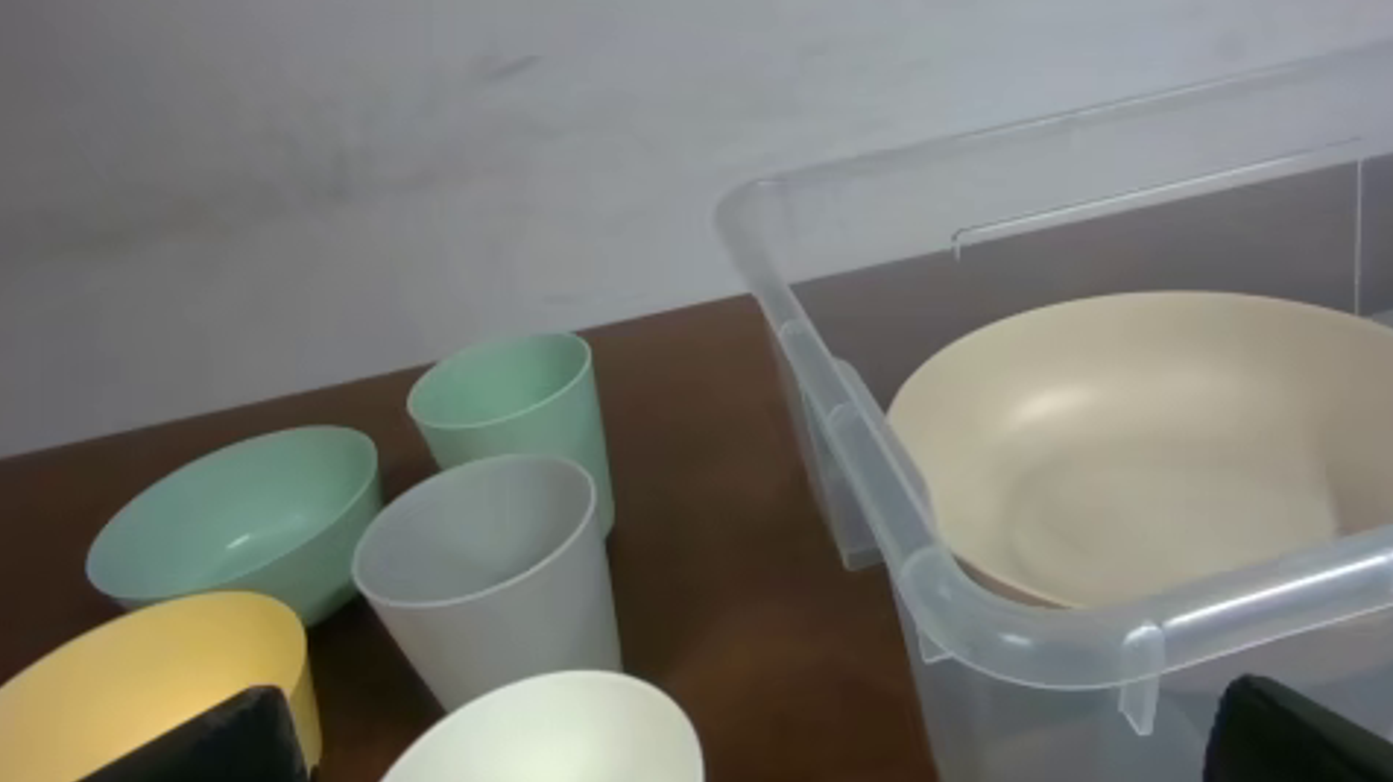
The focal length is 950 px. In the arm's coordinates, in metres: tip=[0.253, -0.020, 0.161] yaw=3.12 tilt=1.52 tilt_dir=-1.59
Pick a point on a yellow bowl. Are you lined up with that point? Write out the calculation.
Yellow bowl: at (182, 654)
Where the gripper would land if it went straight down: below the image
Gap right in the image ≈ -0.234 m
Gap up in the image ≈ 0.186 m
Image right, in the arm's axes = (cos(yaw), sin(yaw)) = (cos(3.12), sin(3.12)) = (-1.000, 0.022)
Image up, in the arm's axes = (-sin(yaw), cos(yaw)) = (-0.022, -1.000)
Move = gap right · image right + gap up · image up = -0.234 · (-1.000, 0.022) + 0.186 · (-0.022, -1.000) = (0.230, -0.191) m
Goal = tip + move = (0.253, -0.020) + (0.230, -0.191) = (0.483, -0.211) m
Length of the move = √(0.230² + (-0.191)²) = 0.299 m
Lined up (within 0.02 m)? 0.299 ≥ 0.02, so no
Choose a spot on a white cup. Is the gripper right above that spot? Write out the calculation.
White cup: at (481, 557)
Where the gripper would land if it went straight down: below the image
Gap right in the image ≈ -0.119 m
Gap up in the image ≈ 0.197 m
Image right, in the arm's axes = (cos(yaw), sin(yaw)) = (cos(3.12), sin(3.12)) = (-1.000, 0.022)
Image up, in the arm's axes = (-sin(yaw), cos(yaw)) = (-0.022, -1.000)
Move = gap right · image right + gap up · image up = -0.119 · (-1.000, 0.022) + 0.197 · (-0.022, -1.000) = (0.115, -0.200) m
Goal = tip + move = (0.253, -0.020) + (0.115, -0.200) = (0.368, -0.220) m
Length of the move = √(0.115² + (-0.200)²) = 0.231 m
Lined up (within 0.02 m)? 0.231 ≥ 0.02, so no
